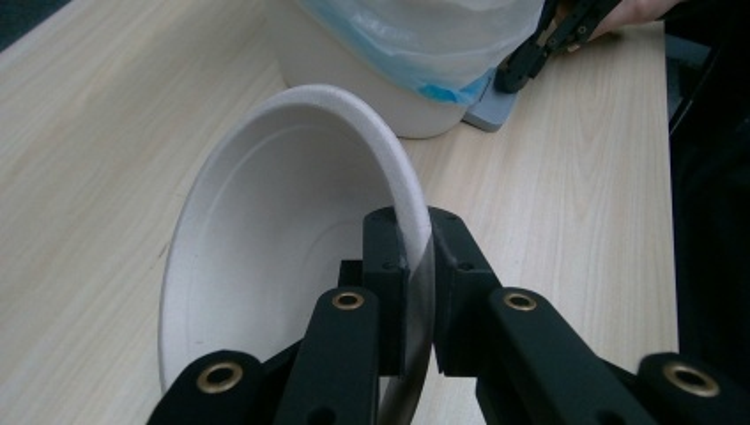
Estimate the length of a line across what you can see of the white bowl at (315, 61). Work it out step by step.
Actual span ~ 15.1 cm
Edges: (270, 29), (437, 134)
Span in pixels = sqrt((437 - 270)**2 + (134 - 29)**2) = 197 px
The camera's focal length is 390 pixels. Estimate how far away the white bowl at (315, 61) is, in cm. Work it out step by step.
Distance from the camera = focal length * actual span / span in pixels = 390 * 15.1 / 197 = 29.9 cm
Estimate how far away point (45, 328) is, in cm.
23.6
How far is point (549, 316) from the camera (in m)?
0.066
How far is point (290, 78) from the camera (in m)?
0.326
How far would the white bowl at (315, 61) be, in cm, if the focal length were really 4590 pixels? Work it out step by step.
Distance from the camera = focal length * actual span / span in pixels = 4590 * 15.1 / 197 = 351.8 cm
